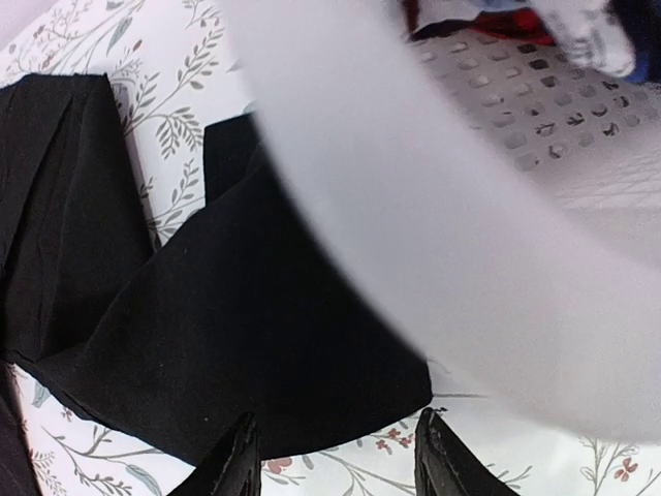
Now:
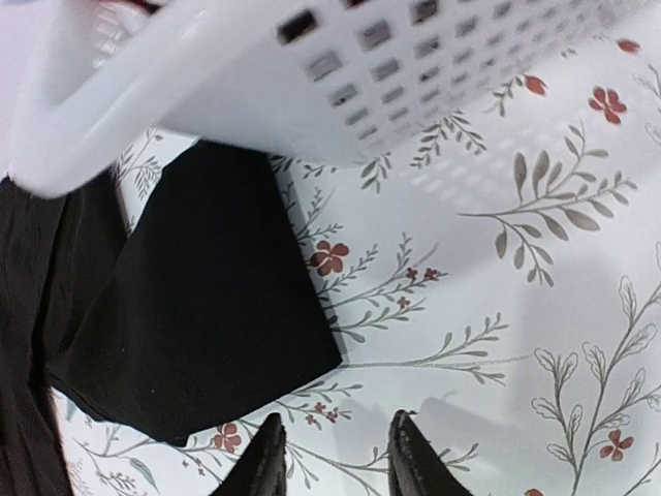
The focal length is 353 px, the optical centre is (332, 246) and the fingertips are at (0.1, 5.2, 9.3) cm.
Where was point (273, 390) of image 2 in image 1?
[356, 430]
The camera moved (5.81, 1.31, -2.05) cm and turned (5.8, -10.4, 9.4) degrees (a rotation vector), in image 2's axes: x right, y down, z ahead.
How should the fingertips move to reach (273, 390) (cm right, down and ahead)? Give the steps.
Match in image 1: (356, 430)
Lens distortion: significant, but it mostly cancels in the depth
Corrected for the turn = (356, 430) rotated by (-5.8, 10.4, -9.4) degrees = (462, 474)
Shift in x = 462 − 273 = 189 px
Pixels from centre = 462 − 332 = 130 px
Depth = (focal length × move right − pixels from centre × move ahead) / shift = (353 × 5.81 − 130 × (-2.05)) / 189 = (2050.93 − (-266.5)) / 189 = 2317.43 / 189 = 12.3 cm
Right of the camera ≈ -2.2 cm
Down from the camera ≈ 5.4 cm
Offset = (right, down, depth) − fingertips = (-2.2, 5.4, 12.3) − (0.1, 5.2, 9.3) = (-2.3, 0.2, 3.0) cm
Would the fingertips close on that exact spot? no
